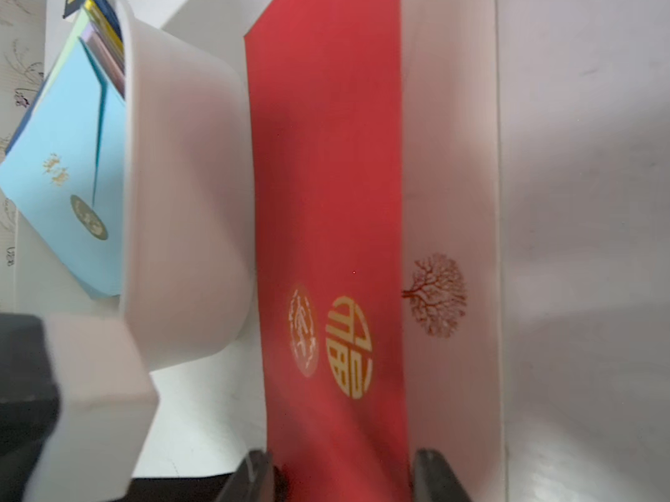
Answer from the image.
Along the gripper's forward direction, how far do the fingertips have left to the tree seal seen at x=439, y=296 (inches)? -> 1.9
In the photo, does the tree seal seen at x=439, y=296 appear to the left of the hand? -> no
